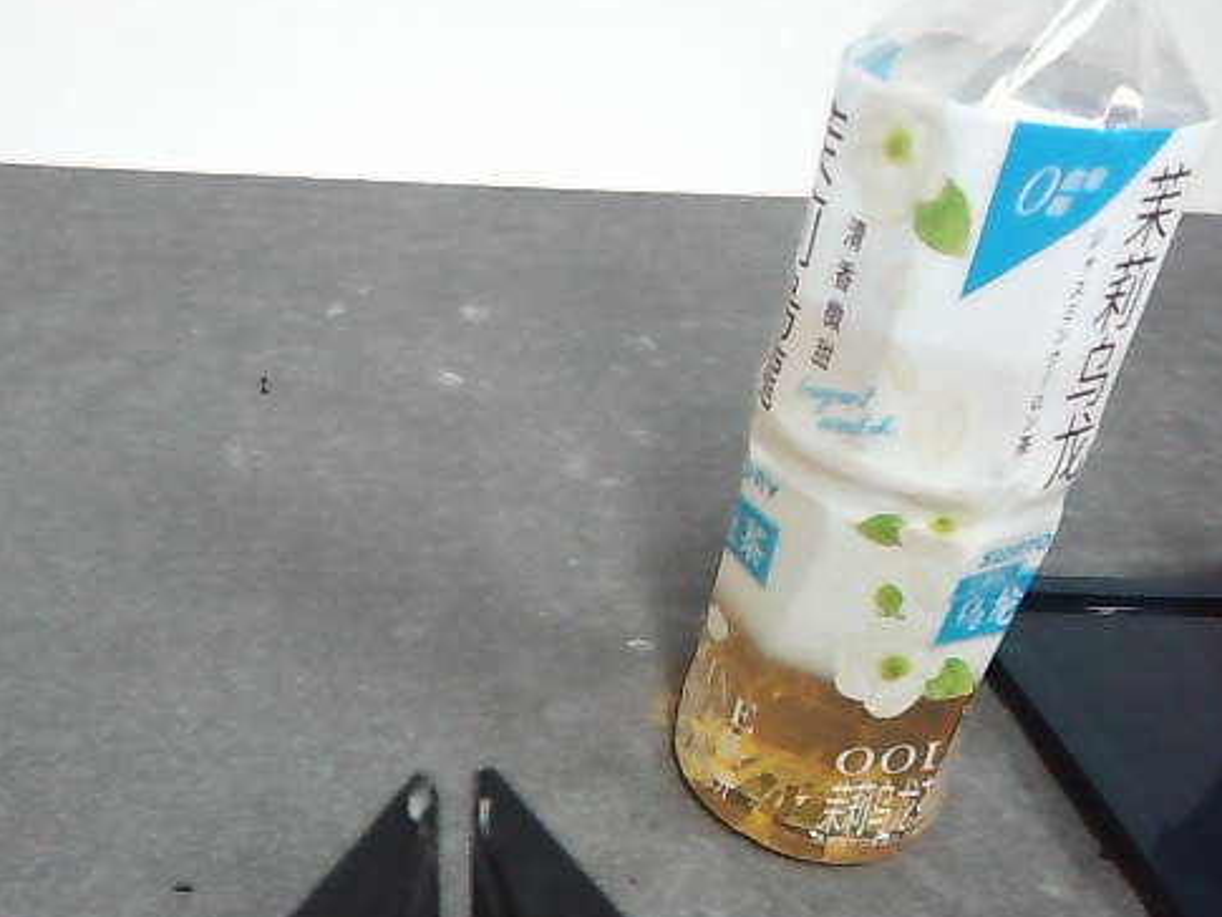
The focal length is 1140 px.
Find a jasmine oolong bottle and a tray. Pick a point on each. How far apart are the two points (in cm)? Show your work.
Jasmine oolong bottle: at (923, 409), depth ≈ 19.3 cm
Tray: at (1145, 762), depth ≈ 30.5 cm
Offset in the image plane ≈ 13.2 cm
Depth offset = 30.5 - 19.3 = 11.2 cm
Total distance = √(offset in the image plane² + depth offset²) = √(13.2² + 11.2²) = 17.3 cm
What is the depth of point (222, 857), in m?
0.261
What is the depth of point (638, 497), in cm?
40.7
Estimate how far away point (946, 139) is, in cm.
17.7
